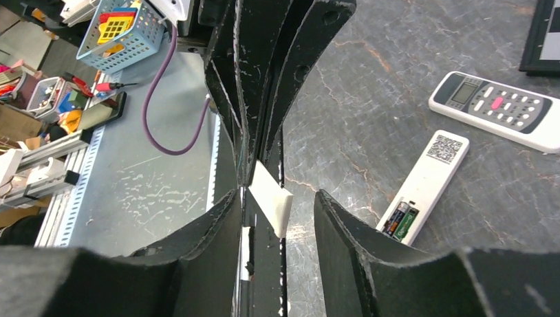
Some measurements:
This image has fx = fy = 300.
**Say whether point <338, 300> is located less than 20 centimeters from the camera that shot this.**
yes

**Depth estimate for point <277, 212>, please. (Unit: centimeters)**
14.6 centimeters

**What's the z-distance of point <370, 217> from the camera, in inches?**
13.4 inches

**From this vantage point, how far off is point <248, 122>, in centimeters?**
16.2 centimeters

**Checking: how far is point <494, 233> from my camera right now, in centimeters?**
28.2 centimeters

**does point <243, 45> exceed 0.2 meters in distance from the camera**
no

